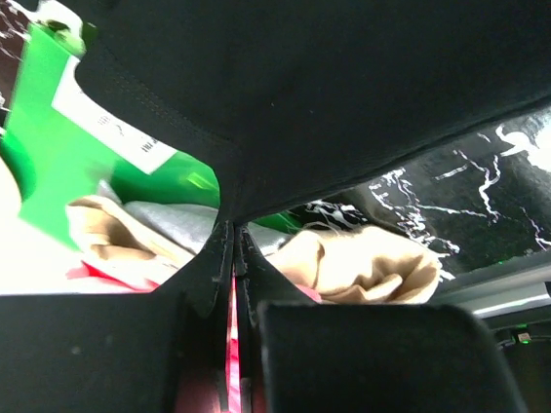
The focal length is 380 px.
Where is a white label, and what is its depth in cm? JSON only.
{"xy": [139, 149], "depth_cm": 23.0}
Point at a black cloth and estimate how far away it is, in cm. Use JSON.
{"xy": [302, 67], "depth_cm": 17.0}
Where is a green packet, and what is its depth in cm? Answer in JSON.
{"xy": [64, 144], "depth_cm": 25.8}
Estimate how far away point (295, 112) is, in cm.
17.9
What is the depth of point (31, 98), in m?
0.23
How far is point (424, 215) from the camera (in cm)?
22.3
